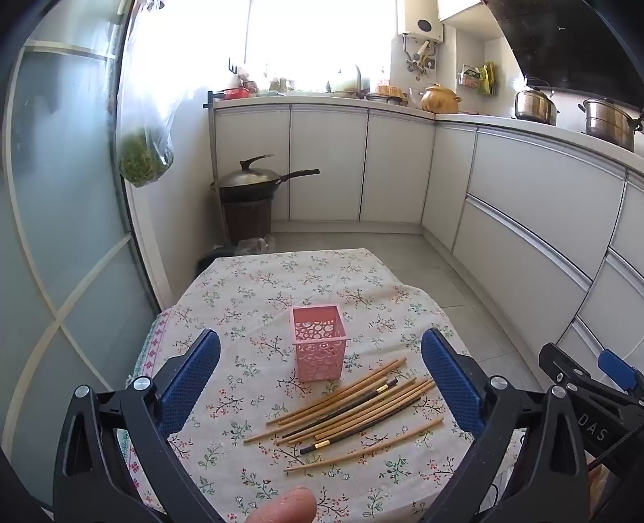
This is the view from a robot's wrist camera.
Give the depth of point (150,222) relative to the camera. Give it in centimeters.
Approximately 46.3cm.

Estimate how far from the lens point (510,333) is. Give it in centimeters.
The depth is 72.9cm.

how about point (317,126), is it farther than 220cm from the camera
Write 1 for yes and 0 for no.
0

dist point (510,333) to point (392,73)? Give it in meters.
roughly 1.847m

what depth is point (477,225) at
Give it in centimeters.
It's about 92.6cm away.

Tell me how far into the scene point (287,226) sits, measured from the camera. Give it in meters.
1.431m.

